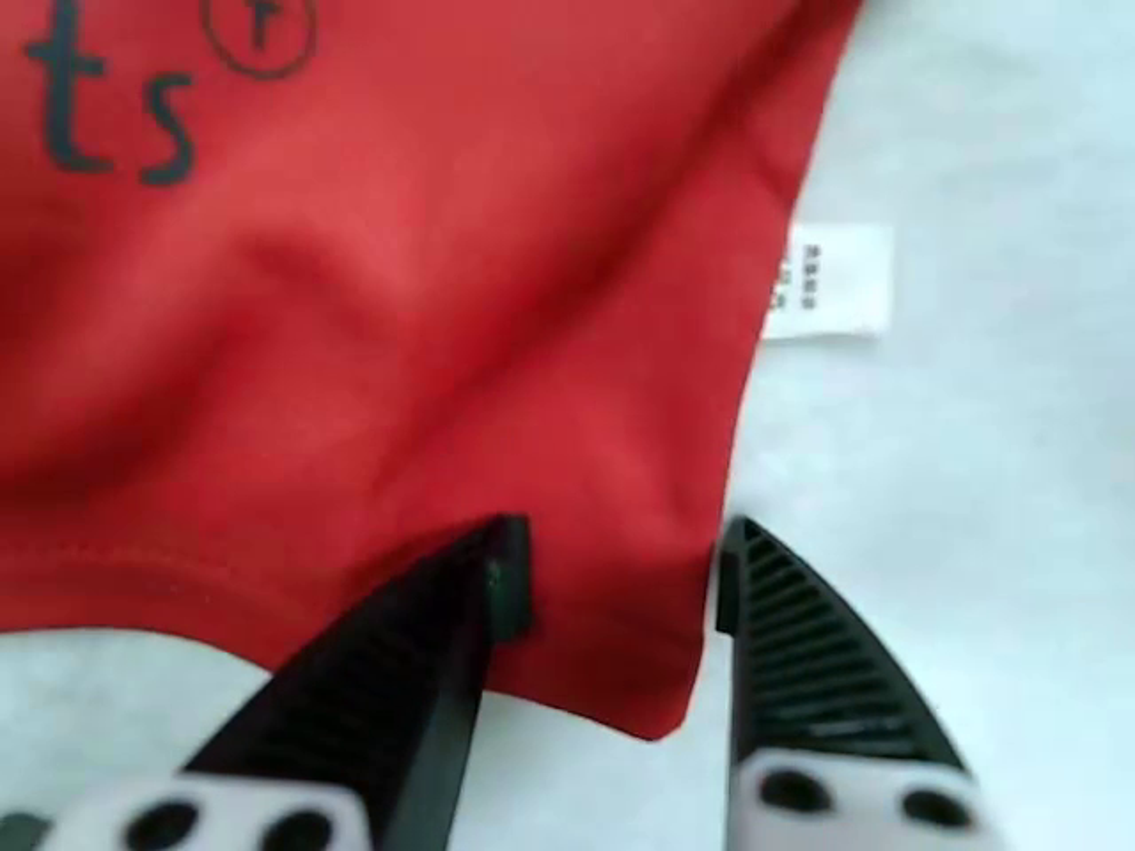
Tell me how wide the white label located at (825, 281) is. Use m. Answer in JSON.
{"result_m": 0.016}

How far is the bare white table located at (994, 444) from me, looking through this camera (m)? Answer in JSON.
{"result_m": 0.117}

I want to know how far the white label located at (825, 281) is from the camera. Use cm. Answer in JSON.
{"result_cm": 11.2}

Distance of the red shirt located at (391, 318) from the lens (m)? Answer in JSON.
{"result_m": 0.115}

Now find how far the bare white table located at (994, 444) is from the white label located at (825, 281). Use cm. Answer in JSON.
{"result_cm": 3.5}

